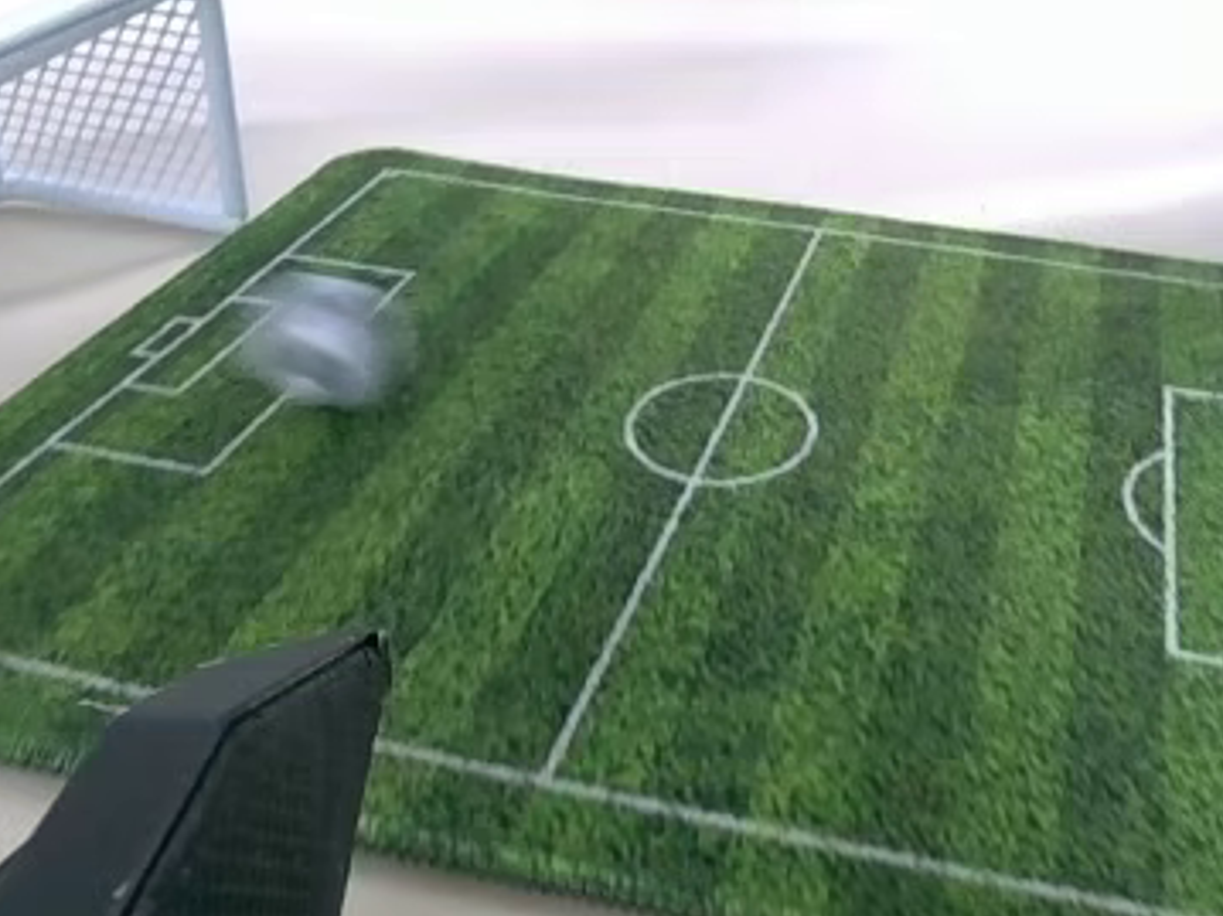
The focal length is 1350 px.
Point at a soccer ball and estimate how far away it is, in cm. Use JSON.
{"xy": [342, 338], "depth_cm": 23.6}
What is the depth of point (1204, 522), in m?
0.21
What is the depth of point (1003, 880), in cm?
15.3
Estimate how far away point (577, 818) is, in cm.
15.9
